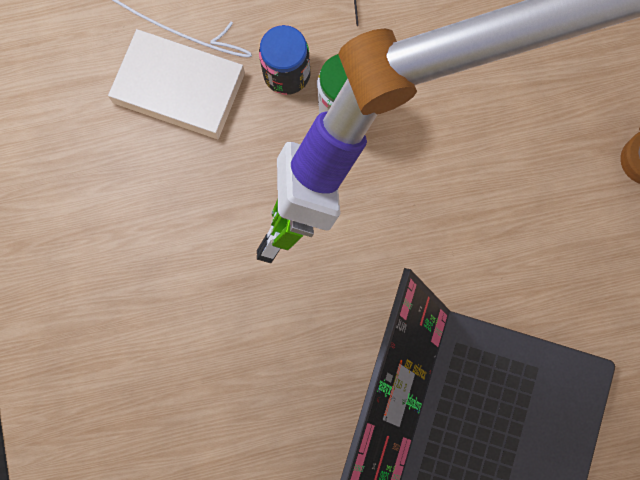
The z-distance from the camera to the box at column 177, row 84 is one hundred twenty-nine centimetres.
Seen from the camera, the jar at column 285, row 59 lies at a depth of one hundred twenty-two centimetres.
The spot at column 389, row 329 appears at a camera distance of one hundred four centimetres.
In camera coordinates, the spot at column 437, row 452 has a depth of one hundred twenty centimetres.
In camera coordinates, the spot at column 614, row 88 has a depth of one hundred thirty-one centimetres.
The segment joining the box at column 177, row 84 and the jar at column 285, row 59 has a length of sixteen centimetres.
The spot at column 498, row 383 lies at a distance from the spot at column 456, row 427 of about eight centimetres.
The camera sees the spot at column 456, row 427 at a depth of one hundred twenty centimetres.
